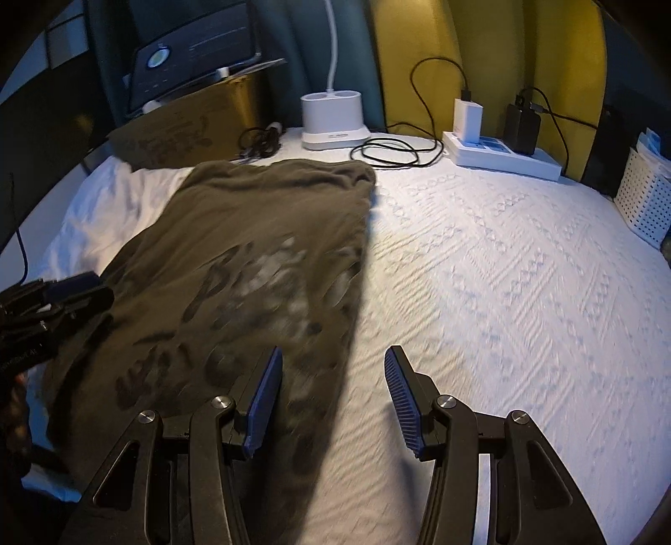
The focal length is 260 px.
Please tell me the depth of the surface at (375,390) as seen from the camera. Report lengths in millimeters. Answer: 133
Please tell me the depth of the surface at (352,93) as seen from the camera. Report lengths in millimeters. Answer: 318
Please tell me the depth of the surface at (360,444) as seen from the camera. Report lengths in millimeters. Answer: 116
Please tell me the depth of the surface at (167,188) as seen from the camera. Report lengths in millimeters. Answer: 249
